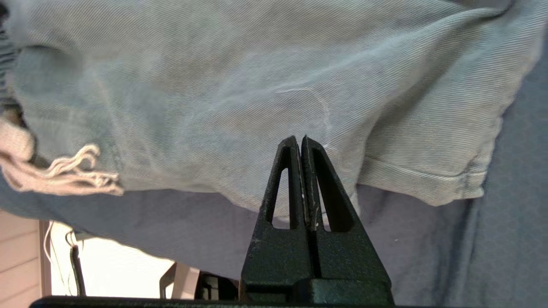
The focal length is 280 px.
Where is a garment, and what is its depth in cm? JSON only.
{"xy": [180, 82], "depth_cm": 21.8}
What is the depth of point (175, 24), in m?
0.225
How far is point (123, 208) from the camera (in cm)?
36.0
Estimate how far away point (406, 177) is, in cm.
21.0
